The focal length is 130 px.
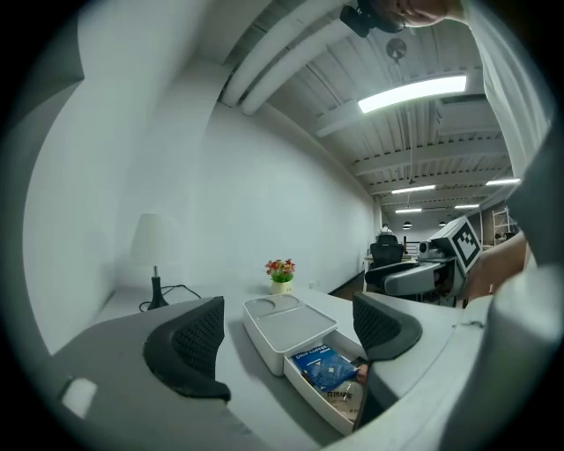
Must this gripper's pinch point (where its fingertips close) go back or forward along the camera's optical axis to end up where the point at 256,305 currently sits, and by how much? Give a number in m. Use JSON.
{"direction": "forward", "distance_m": 0.290}

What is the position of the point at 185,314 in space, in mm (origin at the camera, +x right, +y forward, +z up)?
(-50, 50, -45)

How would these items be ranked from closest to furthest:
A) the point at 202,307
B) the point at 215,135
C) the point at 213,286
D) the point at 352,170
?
the point at 202,307, the point at 213,286, the point at 215,135, the point at 352,170

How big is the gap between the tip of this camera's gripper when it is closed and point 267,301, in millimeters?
394

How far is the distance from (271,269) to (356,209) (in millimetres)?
2876

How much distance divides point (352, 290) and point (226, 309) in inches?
101.14

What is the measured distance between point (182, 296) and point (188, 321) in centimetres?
70.2

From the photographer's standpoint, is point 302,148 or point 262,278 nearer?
point 262,278

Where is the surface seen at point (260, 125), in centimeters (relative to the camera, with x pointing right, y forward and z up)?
(-28.4, 127.8, 113.2)

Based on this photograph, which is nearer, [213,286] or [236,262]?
[213,286]

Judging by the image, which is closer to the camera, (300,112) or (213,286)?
(213,286)

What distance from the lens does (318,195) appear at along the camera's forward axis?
74.83 inches

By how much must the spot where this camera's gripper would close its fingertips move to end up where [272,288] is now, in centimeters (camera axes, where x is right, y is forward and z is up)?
(-7.6, 55.9, -28.7)

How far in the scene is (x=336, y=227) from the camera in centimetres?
221.7

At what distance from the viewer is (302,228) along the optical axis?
64.94 inches

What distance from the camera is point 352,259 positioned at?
2.704m

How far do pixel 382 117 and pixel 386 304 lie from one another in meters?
2.662

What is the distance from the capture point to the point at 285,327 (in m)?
0.297

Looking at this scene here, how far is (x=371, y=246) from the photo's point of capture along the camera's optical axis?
170.4cm

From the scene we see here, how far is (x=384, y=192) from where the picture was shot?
136.83 inches

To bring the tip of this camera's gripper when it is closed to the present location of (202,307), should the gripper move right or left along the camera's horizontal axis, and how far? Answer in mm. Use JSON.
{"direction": "left", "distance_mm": 55}

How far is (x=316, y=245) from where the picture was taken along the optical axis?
6.017 ft

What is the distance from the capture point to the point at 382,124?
1580mm

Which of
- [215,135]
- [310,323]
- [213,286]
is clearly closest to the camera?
[310,323]

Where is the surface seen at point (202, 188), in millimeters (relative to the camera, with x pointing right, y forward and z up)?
(-648, 913, 290)

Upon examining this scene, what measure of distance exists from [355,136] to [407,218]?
358.8 cm

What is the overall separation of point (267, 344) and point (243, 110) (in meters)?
1.783
